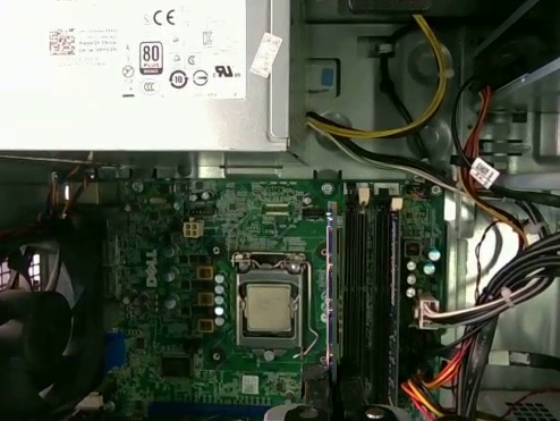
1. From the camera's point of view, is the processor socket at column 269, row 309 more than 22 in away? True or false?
False
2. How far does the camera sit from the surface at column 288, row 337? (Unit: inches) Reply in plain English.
The camera is separated from the surface at column 288, row 337 by 12.1 in.
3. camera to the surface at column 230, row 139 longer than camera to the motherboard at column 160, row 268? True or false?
False
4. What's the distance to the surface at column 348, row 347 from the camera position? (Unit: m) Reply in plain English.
Looking through the camera, the surface at column 348, row 347 is about 0.301 m away.
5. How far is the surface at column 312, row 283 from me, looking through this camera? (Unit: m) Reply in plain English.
In camera coordinates, the surface at column 312, row 283 has a depth of 0.307 m.
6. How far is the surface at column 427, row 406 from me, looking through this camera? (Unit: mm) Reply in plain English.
The estimated depth of the surface at column 427, row 406 from the camera is 239 mm.
